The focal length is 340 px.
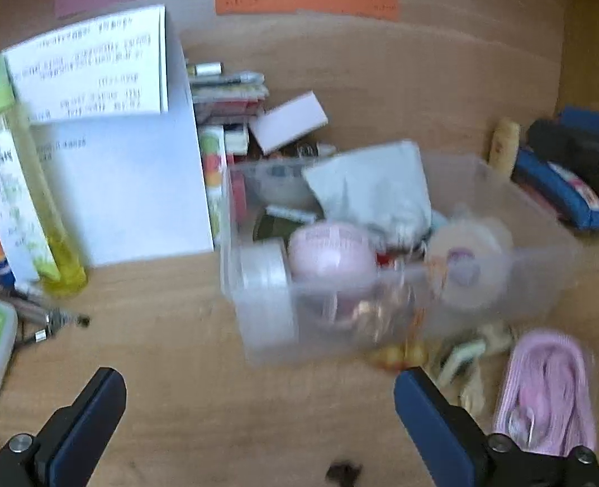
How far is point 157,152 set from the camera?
24.7 centimetres

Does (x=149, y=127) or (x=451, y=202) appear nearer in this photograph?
(x=149, y=127)

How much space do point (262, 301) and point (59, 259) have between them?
0.194 metres

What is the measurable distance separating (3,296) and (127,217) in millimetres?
151

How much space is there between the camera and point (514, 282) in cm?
19.9

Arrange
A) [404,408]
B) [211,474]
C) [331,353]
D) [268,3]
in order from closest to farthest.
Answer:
[404,408] → [211,474] → [331,353] → [268,3]

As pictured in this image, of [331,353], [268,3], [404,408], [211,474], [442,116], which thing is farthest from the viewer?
[442,116]

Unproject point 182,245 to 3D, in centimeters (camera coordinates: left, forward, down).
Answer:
(10.5, 29.8, 0.1)

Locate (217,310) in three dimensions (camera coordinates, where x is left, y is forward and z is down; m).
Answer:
(0.060, 0.245, 0.049)

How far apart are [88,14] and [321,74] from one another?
265 millimetres

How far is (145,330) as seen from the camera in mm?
226

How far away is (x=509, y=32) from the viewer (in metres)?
0.350

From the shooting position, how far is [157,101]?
18.1 centimetres

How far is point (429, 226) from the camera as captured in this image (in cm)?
28.1

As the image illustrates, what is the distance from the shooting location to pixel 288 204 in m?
0.314

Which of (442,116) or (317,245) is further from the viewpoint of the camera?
(442,116)

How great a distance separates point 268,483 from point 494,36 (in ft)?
1.772

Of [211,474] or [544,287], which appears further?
[544,287]

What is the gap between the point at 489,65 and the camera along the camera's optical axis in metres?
0.377

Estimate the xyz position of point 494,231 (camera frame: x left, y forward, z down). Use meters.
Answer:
(-0.134, 0.210, -0.011)

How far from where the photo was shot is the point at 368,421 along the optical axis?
0.575 ft

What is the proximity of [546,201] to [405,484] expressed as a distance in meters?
0.409

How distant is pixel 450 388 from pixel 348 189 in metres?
0.166
